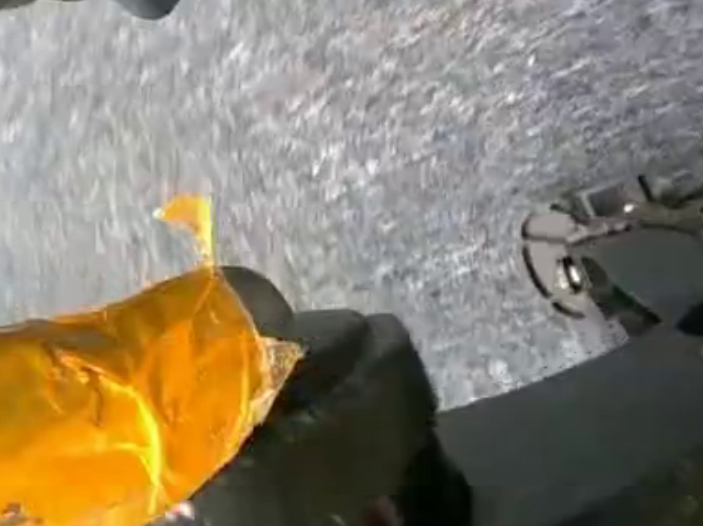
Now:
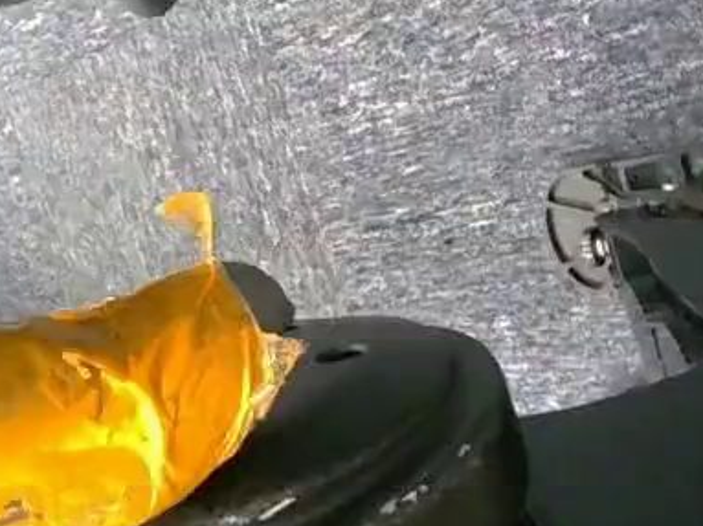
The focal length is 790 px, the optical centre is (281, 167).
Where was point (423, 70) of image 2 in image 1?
[387, 129]
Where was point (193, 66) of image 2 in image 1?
[169, 154]
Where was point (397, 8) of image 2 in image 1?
[356, 72]
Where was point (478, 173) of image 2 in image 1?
[453, 221]
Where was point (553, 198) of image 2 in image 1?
[527, 236]
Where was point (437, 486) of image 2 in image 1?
[333, 410]
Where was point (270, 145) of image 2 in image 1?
[252, 220]
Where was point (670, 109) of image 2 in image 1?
[623, 135]
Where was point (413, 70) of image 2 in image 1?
[379, 130]
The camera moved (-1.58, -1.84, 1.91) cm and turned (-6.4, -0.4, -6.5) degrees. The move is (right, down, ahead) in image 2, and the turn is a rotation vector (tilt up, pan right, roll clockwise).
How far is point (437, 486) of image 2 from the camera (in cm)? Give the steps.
In image 1: (333, 410)
Lens distortion: small
Without the rotation = (333, 410) rotated by (6.4, 0.4, 6.5) degrees = (315, 321)
Shift in y = 321 − 486 = -165 px
Pixels from centre = 321 − 167 = 154 px
Depth = (focal length × move down − pixels from centre × move ahead) / shift = (790 × (-1.84) − 154 × 1.91) / (-165) = (-1453.6 − 294.14) / (-165) = -1747.74 / (-165) = 10.6 cm
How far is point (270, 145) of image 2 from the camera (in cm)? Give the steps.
In image 1: (252, 220)
Lens distortion: small
Without the rotation = (252, 220) rotated by (6.4, 0.4, 6.5) degrees = (257, 129)
Shift in y = 129 − 145 = -16 px
Pixels from centre = 129 − 167 = -38 px
Depth = (focal length × move down − pixels from centre × move ahead) / shift = (790 × (-1.84) − (-38) × 1.91) / (-16) = (-1453.6 − (-72.58)) / (-16) = -1381.02 / (-16) = 86.3 cm
